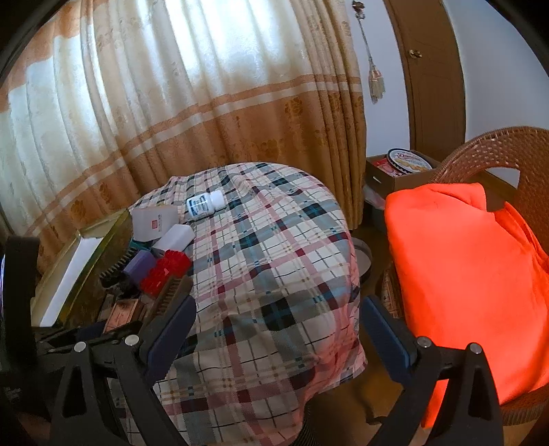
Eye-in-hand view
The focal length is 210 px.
How wide is the white pill bottle, for grasping purposes?
Answer:
Roughly 3.4 cm.
Which object lies further away from the lens, the white pill bottle or the purple block?
Answer:
I'd go with the white pill bottle.
